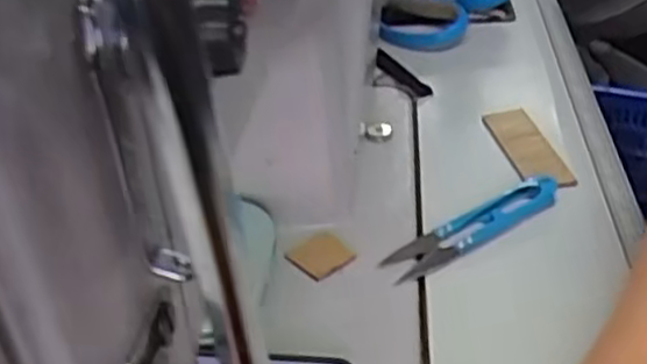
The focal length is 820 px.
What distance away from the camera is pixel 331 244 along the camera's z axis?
1.291 ft

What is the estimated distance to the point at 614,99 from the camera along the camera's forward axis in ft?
4.644

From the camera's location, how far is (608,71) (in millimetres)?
1468

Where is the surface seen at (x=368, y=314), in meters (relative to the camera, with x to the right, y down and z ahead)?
(0.020, 0.058, 0.355)

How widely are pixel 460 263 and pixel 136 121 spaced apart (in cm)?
28.3

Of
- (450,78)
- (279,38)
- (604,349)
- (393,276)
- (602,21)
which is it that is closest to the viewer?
(604,349)

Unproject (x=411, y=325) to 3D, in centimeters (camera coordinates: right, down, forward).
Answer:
(3.7, 6.1, 34.6)

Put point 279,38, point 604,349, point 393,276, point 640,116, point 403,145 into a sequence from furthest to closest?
1. point 640,116
2. point 403,145
3. point 393,276
4. point 279,38
5. point 604,349

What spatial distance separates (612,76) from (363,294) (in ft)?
4.078

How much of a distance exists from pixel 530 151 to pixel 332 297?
137mm

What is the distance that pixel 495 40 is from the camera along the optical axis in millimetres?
570

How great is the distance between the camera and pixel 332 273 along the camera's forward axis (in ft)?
1.235

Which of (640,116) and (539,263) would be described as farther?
(640,116)

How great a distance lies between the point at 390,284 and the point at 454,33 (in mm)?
243

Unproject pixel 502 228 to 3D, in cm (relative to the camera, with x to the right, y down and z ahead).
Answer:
(8.6, 2.2, 39.3)

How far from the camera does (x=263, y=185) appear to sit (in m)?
0.393

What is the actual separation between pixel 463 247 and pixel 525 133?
9.2 centimetres

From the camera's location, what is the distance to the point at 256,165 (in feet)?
1.267

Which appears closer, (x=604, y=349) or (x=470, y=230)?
(x=604, y=349)

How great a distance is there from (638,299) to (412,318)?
0.101 metres

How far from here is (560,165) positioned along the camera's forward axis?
1.373ft

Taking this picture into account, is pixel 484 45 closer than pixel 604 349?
No

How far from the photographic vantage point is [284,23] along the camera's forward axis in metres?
0.316
